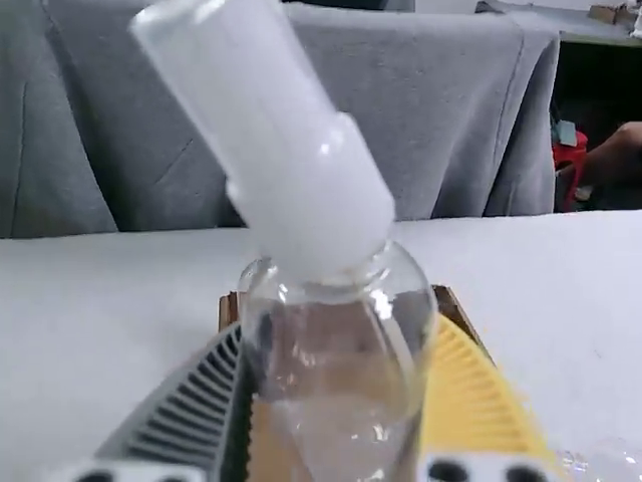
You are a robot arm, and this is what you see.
the surface at 126,25 camera distance - 12 in
the surface at 185,331 range from camera - 13 in
the surface at 378,105 camera depth - 15 in
distance camera to the surface at 177,192 - 15 in
